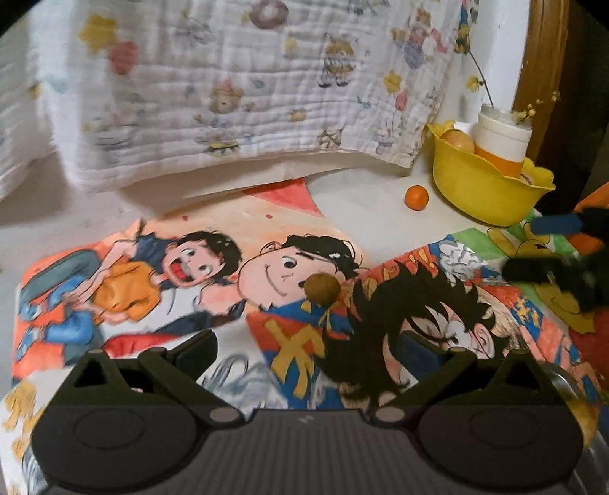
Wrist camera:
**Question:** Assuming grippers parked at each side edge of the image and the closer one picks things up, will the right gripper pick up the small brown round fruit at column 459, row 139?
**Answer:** Yes.

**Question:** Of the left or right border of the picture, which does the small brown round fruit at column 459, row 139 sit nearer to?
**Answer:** Right.

